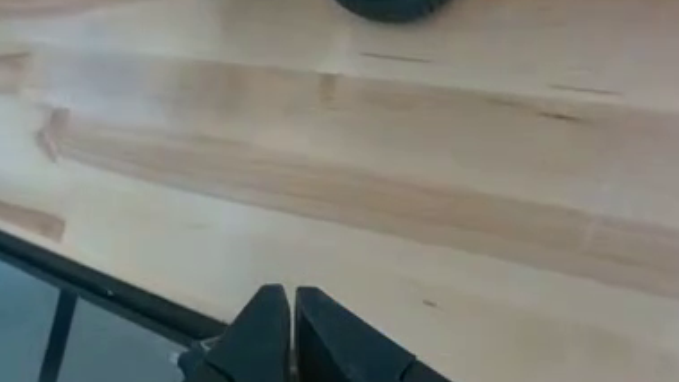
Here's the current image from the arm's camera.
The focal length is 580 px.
So how far away from us is point (226, 187) in this picture? Give it in cm. Tell me briefly.

The image puts point (226, 187) at a depth of 32.0 cm.

Range to point (24, 330)? Give it in cm. Tell me briefly.

The z-distance from the camera to point (24, 330) is 150.7 cm.

Say which is nearer to the lens: point (101, 131) or point (436, 323). Answer in a sentence.

Out of point (101, 131) and point (436, 323), closest to the camera is point (436, 323).

Depth reading at point (199, 214)? Give it in cm. Tell me briefly.

Point (199, 214) has a depth from the camera of 32.4 cm.

How far is point (461, 303) from where the picture was taken? Give it in cm. Tell me briefly.

Point (461, 303) has a depth from the camera of 26.2 cm.

Determine whether point (491, 97) is located at a distance greater than 20 cm from the camera.

yep

Point (101, 131) from point (199, 214), distance? Give it in cm. Answer in a sentence.

The direct distance between point (101, 131) and point (199, 214) works out to 10.2 cm.

